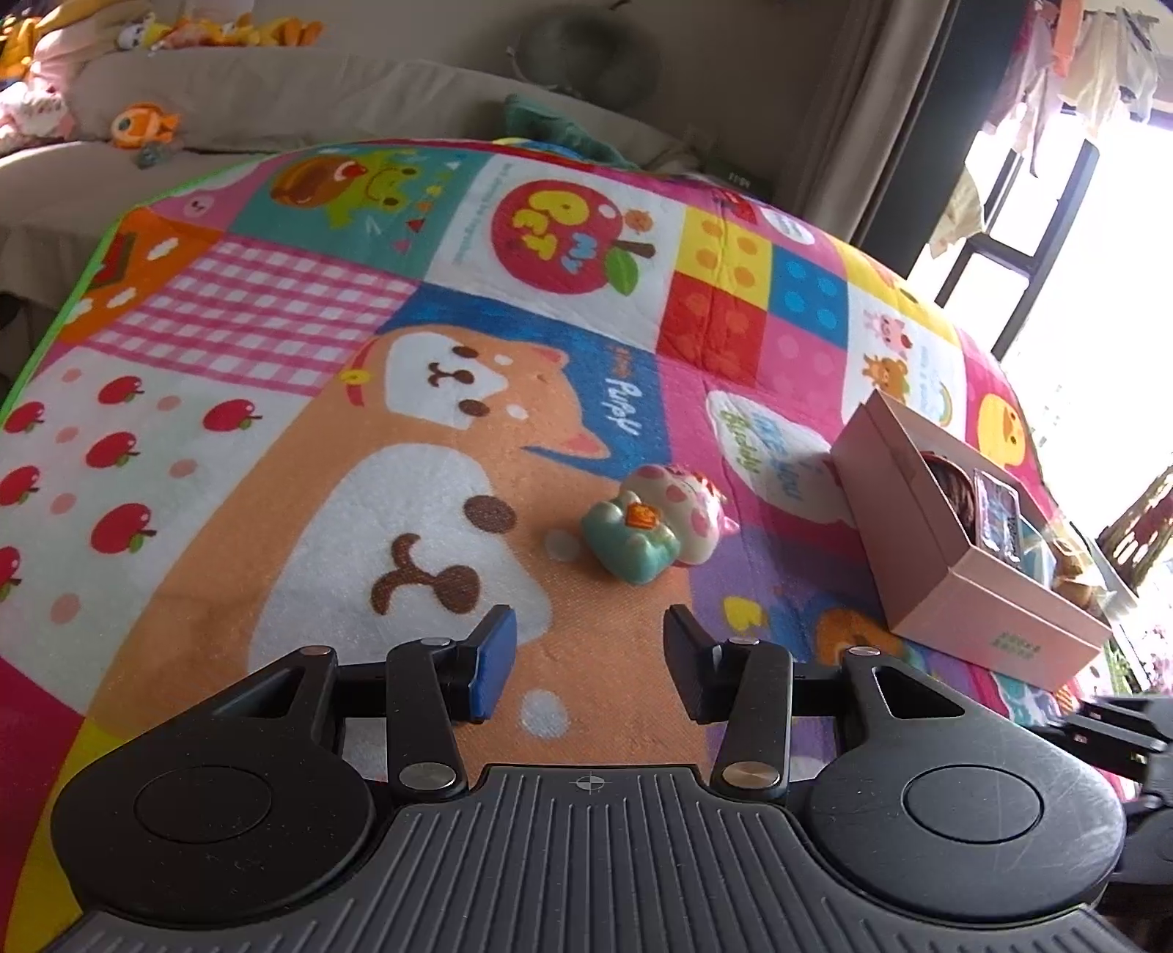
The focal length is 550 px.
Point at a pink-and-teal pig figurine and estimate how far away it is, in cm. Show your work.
Pixel: (666, 517)
Edge pixels: (622, 482), (694, 565)
Size in the image = √((694 - 622)² + (565 - 482)²) = 110 px
Physical size ≈ 4.6 cm
Distance from the camera = focal length · physical size / size in the image = 550 · 4.6 / 110 = 23.0 cm
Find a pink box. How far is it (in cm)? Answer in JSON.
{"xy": [951, 597], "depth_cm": 24.0}
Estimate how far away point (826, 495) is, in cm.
35.8
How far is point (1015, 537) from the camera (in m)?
0.286
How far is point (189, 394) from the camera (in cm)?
23.1
